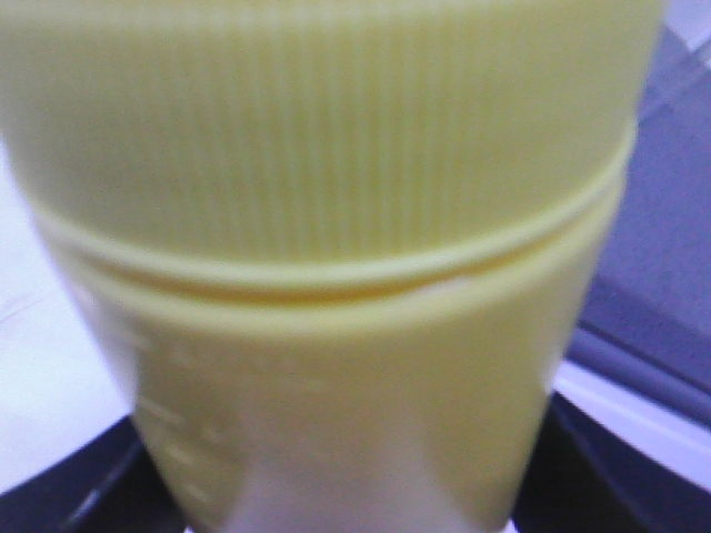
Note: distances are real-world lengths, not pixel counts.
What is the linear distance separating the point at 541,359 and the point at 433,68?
0.068 m

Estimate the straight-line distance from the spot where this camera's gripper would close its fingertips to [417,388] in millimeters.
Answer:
52

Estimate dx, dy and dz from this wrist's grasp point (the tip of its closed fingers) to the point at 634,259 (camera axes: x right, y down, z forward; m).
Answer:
(0.187, -0.028, 0.254)

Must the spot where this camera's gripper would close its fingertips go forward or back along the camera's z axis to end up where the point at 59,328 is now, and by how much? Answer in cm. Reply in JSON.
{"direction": "forward", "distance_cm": 13.8}

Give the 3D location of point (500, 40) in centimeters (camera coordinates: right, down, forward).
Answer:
(1.7, -2.5, 6.5)

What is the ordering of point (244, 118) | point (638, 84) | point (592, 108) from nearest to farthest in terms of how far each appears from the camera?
point (244, 118), point (592, 108), point (638, 84)

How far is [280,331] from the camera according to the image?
0.067 meters

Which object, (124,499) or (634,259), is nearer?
(124,499)

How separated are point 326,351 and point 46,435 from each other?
8.60 inches

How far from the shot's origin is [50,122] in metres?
0.067

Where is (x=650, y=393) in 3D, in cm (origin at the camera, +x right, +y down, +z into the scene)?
(24.3, 11.4, 44.9)

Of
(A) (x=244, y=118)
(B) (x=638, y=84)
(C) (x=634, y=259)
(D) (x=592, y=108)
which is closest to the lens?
(A) (x=244, y=118)

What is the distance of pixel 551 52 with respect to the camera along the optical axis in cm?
7.5

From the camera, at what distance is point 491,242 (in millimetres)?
94

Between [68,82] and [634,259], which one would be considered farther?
[634,259]

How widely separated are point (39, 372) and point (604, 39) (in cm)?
24.9

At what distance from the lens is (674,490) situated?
6.3cm

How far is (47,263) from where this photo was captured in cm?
26.6

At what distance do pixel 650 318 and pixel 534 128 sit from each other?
0.350 m

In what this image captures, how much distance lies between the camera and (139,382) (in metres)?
0.075

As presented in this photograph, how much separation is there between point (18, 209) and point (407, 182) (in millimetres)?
264

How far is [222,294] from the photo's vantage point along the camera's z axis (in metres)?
0.074

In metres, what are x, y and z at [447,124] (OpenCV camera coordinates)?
(0.012, -0.017, 0.071)

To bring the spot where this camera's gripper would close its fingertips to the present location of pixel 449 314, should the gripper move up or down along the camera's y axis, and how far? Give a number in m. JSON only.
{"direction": "up", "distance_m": 0.023}

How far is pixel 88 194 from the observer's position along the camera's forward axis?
2.76 inches

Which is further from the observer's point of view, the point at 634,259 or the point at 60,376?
the point at 634,259
